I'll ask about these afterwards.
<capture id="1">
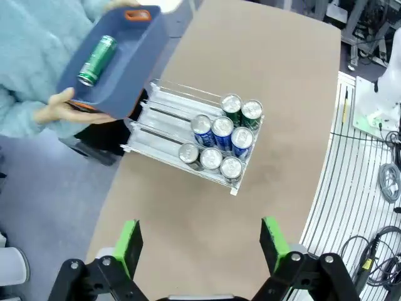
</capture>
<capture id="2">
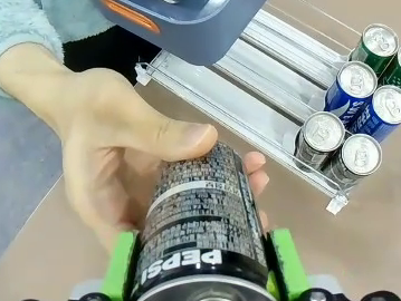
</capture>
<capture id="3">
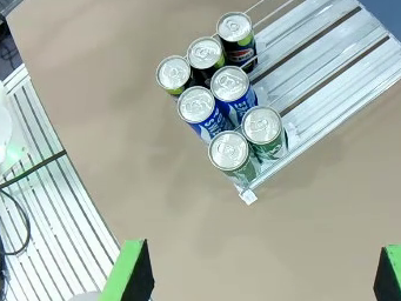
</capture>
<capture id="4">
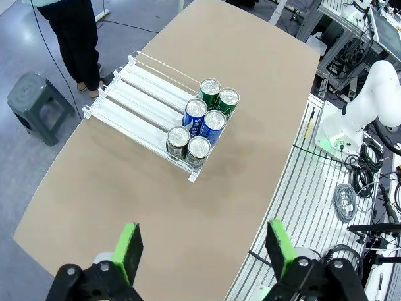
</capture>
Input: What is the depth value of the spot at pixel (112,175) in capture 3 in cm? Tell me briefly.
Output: The camera is 73.3 cm from the spot at pixel (112,175) in capture 3.
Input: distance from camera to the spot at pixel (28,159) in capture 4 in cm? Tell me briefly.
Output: The spot at pixel (28,159) in capture 4 sits about 139.4 cm away.
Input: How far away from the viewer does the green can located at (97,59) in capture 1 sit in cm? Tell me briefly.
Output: 48.2 cm or so.
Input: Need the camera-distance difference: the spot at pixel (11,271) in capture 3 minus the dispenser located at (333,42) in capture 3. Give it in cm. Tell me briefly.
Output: It's 22.5 cm farther away.
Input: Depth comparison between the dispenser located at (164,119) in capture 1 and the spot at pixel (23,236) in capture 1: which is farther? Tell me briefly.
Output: It's the spot at pixel (23,236) in capture 1.
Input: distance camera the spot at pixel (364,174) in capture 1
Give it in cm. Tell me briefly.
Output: The camera is 69.5 cm from the spot at pixel (364,174) in capture 1.
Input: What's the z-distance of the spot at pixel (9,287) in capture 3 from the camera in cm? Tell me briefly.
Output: The spot at pixel (9,287) in capture 3 sits about 89.3 cm away.
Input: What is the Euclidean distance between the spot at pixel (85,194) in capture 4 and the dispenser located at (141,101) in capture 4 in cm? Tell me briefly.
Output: Best guess: 31.4 cm.
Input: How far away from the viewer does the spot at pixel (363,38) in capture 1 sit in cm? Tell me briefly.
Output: Its depth is about 143.2 cm.
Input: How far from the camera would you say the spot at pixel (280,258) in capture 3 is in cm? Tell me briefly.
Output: I'd say 62.6 cm.
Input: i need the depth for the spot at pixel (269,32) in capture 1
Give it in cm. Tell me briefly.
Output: It's 74.3 cm away.
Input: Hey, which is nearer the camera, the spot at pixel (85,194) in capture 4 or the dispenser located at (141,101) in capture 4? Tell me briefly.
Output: The nearer one is the spot at pixel (85,194) in capture 4.
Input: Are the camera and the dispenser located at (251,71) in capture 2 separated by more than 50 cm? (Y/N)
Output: Y.
